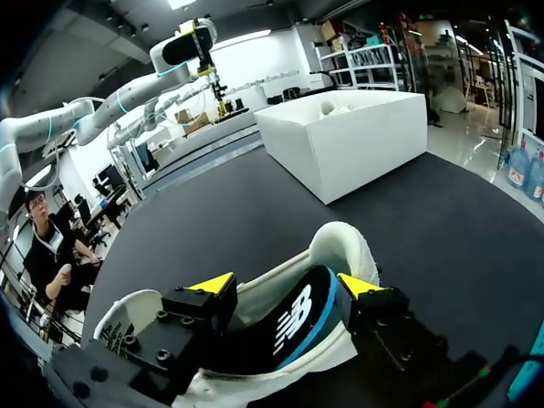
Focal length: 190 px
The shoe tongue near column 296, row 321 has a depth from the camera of 9.5 centimetres.
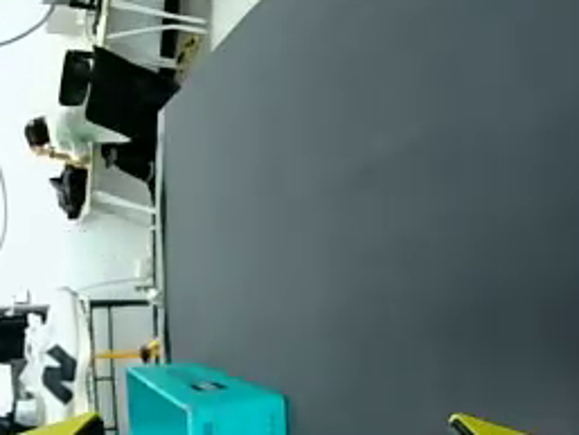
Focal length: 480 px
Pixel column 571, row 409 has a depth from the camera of 31.6 centimetres.
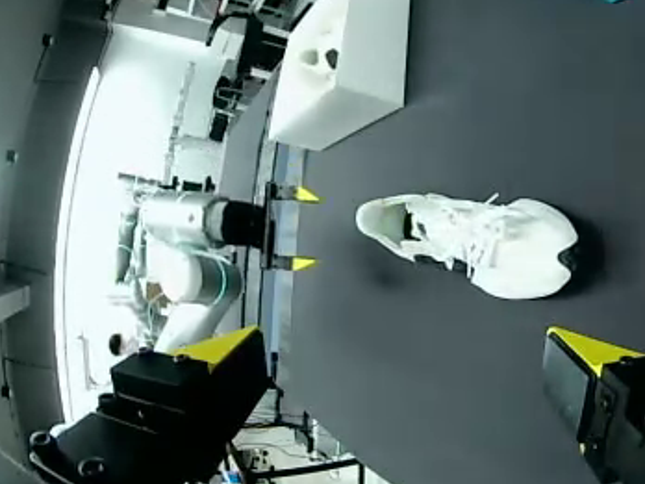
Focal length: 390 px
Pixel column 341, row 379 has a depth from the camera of 78.4 centimetres.
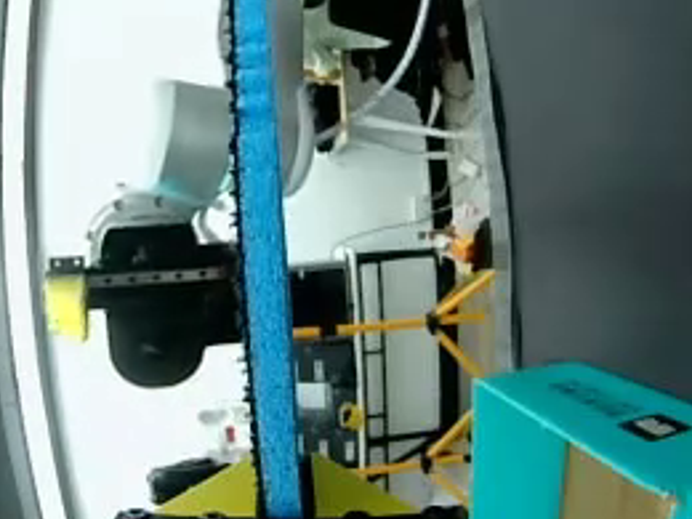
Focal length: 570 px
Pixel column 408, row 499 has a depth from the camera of 337.4 centimetres.
